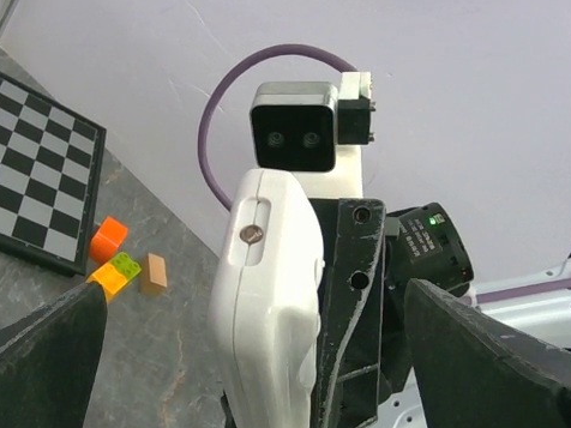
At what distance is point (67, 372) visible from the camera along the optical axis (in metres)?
0.12

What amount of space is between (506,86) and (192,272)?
1.597 feet

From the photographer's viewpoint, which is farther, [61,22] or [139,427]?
[61,22]

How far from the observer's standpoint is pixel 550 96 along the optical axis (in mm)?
671

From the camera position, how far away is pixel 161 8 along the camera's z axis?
758 mm

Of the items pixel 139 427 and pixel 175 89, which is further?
pixel 175 89

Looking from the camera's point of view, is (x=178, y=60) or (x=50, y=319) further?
(x=178, y=60)

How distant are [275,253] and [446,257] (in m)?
0.23

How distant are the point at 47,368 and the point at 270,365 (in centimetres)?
4.6

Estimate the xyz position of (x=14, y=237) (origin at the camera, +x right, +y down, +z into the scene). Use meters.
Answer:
(-0.288, 0.026, 0.534)

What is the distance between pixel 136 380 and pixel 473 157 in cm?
51.4

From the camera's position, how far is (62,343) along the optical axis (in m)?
0.11

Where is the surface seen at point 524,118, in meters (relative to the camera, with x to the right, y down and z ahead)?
(0.307, -0.123, 0.685)

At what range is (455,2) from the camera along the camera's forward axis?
66.5 centimetres

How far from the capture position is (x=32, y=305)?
0.52 m

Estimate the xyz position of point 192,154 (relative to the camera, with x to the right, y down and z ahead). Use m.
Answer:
(-0.147, -0.093, 0.809)

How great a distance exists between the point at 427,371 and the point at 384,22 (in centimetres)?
63.9

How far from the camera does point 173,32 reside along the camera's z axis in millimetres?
763

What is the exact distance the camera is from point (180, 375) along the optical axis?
0.59 m

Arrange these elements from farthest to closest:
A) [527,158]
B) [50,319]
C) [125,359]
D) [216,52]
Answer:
[216,52] > [527,158] > [125,359] > [50,319]

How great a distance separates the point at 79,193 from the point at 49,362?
1.941 ft

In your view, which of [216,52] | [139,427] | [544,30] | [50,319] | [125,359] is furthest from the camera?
[216,52]

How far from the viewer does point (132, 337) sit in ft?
1.90
